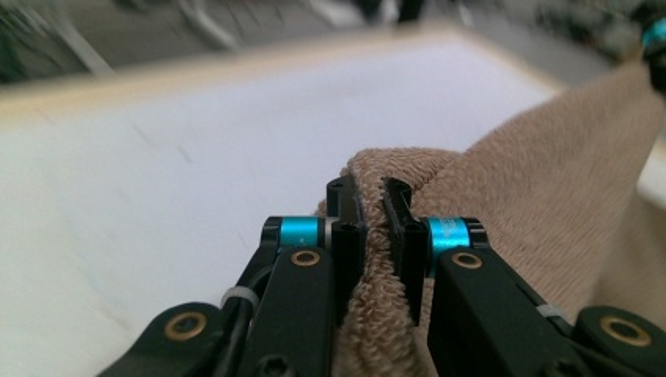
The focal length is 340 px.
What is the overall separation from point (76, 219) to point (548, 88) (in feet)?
1.761

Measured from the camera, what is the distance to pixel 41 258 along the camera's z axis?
0.191 m

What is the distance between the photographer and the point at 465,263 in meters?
0.071

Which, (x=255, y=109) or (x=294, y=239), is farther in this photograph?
(x=255, y=109)

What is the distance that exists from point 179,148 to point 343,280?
0.726 ft

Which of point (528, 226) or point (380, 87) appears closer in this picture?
point (528, 226)

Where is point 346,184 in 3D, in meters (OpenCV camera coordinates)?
(0.004, -0.001, 0.108)

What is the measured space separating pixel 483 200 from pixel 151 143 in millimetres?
237

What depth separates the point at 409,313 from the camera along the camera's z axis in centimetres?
8.5

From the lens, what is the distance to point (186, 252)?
0.209m

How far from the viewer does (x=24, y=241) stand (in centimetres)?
19.5

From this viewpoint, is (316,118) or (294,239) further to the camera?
(316,118)

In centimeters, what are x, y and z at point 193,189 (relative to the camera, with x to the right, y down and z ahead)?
(-9.8, 0.0, 24.0)

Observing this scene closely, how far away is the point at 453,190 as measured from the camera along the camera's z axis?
13.4 centimetres

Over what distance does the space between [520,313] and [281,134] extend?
0.850ft

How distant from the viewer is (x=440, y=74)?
42.1 cm

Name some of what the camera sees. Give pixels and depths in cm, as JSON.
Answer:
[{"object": "terry cloth", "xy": [552, 179], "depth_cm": 16.1}]

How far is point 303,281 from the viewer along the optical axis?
0.064 meters
